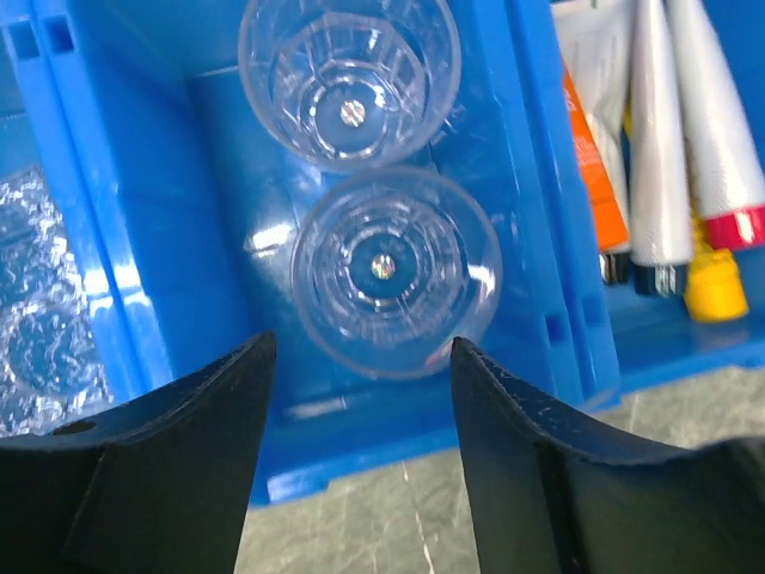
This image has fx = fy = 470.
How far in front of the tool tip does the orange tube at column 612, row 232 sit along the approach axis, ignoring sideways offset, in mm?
Approx. 83 mm.
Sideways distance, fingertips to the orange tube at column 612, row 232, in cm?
For the orange tube at column 612, row 232: 11.6 cm right.
